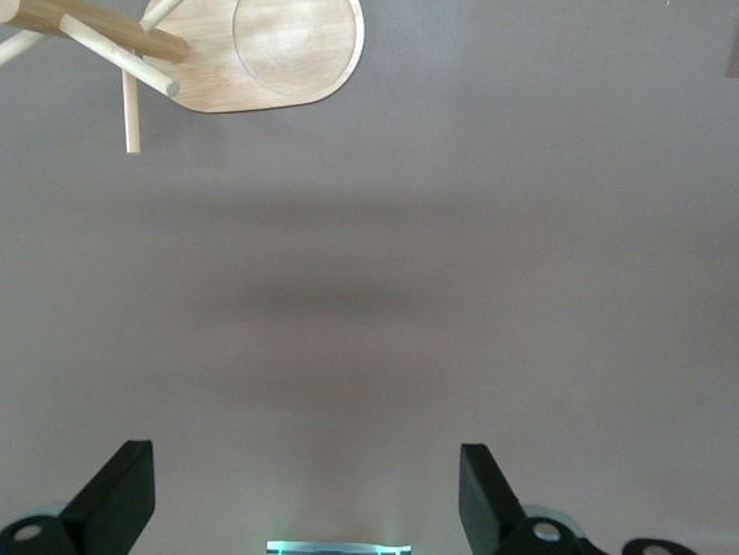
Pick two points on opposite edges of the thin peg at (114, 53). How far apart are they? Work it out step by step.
Physical size ≈ 7.5 cm
Endpoints: (60, 20), (177, 91)
Size in pixels = √((177 - 60)² + (91 - 20)²) = 137 px
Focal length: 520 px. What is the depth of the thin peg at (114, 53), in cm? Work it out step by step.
Depth = focal length × physical size / size in pixels = 520 × 7.5 / 137 = 28.5 cm
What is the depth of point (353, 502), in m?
0.686
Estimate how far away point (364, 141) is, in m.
0.542
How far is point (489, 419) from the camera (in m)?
0.646
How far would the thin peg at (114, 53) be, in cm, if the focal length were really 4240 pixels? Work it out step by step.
Depth = focal length × physical size / size in pixels = 4240 × 7.5 / 137 = 232.1 cm
